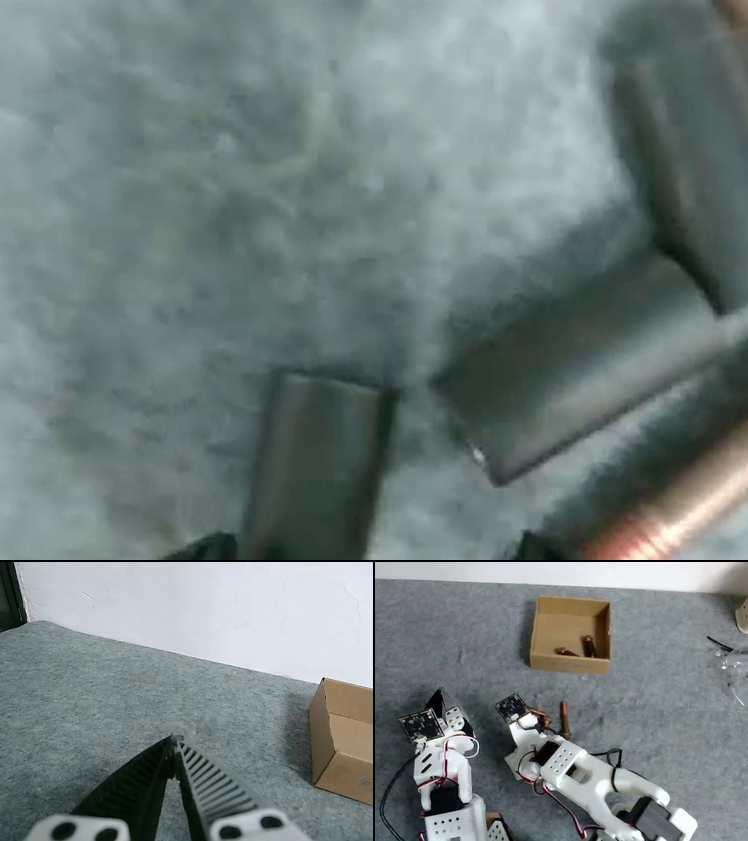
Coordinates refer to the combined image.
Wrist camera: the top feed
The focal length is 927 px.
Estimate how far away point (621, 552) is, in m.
0.123
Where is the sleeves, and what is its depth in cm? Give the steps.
Position in the image: (316, 501)
Edge pixels: (249, 490), (374, 515)
Apparent size = sqrt((374 - 249)**2 + (515 - 490)**2) = 127 px
Real size ~ 1.8 cm
Distance from the camera = focal length * real size / apparent size = 927 * 1.8 / 127 = 13.1 cm
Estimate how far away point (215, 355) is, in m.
0.135
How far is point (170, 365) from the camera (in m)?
0.136
